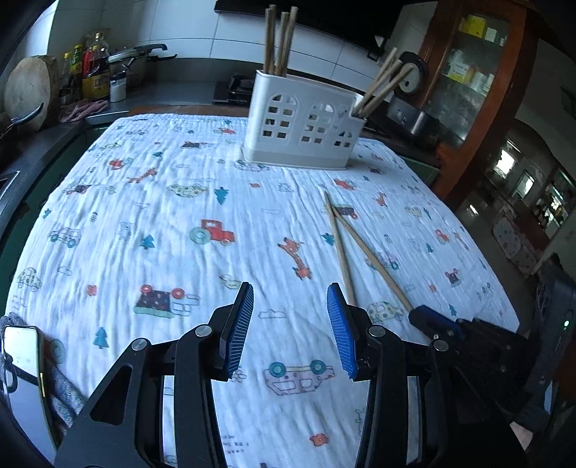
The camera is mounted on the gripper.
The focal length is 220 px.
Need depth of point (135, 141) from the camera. Maybe 30.8 centimeters.
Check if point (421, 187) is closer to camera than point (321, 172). nope
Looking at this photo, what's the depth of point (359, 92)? I'd estimate 108.7 centimeters.
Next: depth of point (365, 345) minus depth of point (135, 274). I'd say -8.6 centimeters.
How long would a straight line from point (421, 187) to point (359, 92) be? That's roughly 94.1 centimeters.
